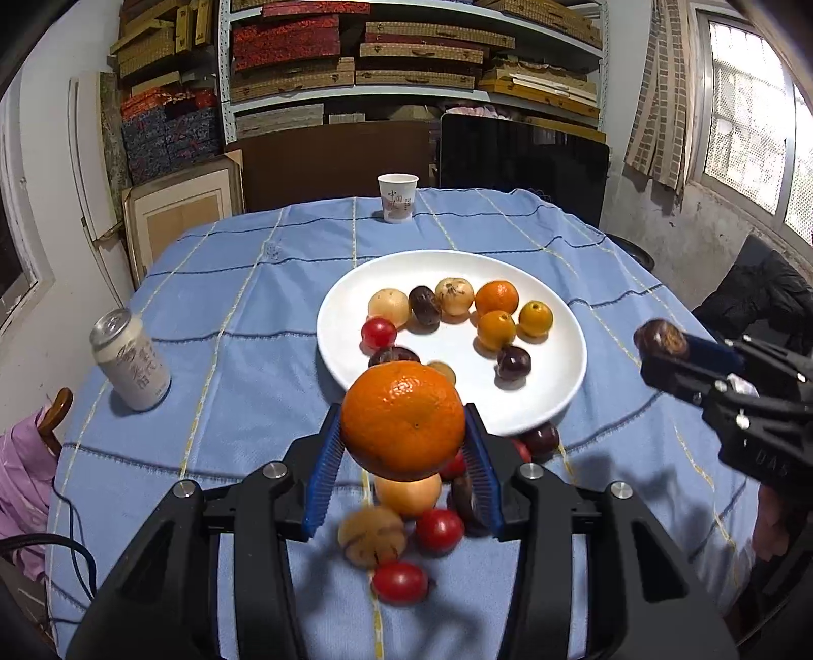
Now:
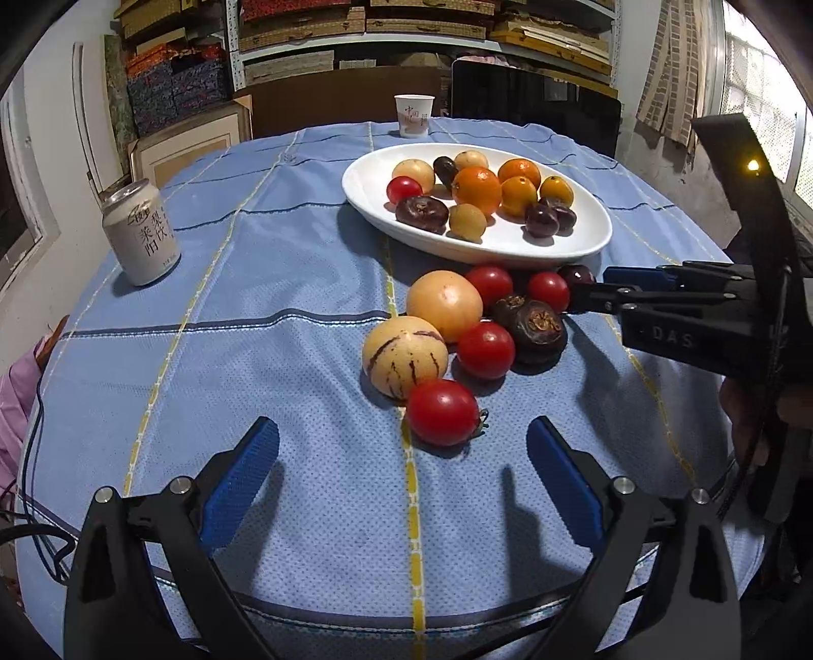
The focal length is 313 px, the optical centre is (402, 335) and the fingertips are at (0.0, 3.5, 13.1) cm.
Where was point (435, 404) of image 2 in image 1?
[393, 581]
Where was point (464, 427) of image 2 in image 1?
[415, 596]
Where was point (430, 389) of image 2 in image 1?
[390, 570]
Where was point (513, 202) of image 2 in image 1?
[489, 338]
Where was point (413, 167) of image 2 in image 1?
[388, 301]
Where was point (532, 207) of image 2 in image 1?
[508, 346]
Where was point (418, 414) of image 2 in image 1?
[380, 587]
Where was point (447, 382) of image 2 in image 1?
[404, 564]
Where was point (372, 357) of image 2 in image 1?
[346, 542]
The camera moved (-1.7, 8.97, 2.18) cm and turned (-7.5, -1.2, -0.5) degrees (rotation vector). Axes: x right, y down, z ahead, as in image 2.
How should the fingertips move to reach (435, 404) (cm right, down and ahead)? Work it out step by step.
Match in image 1: (393, 581)
Lens distortion: too large to triangulate
Estimated depth ~ 12.5 cm
Right of the camera = (x - centre x) * depth / focal length = (435 - 402) * 12.5 / 313 = 1.3 cm
Down from the camera = (y - centre y) * depth / focal length = (404 - 335) * 12.5 / 313 = 2.8 cm
Offset = (right, down, depth) - fingertips = (1.3, 2.8, 12.5) - (0.0, 3.5, 13.1) = (1.3, -0.7, -0.6) cm
Between the fingers? yes
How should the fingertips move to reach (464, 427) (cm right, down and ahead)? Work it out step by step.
Match in image 1: (415, 596)
Lens distortion: too large to triangulate
Estimated depth ~ 12.4 cm
Right of the camera ~ 2.6 cm
Down from the camera ~ 3.8 cm
Offset = (right, down, depth) - fingertips = (2.6, 3.8, 12.4) - (0.0, 3.5, 13.1) = (2.6, 0.3, -0.7) cm
Between the fingers? maybe
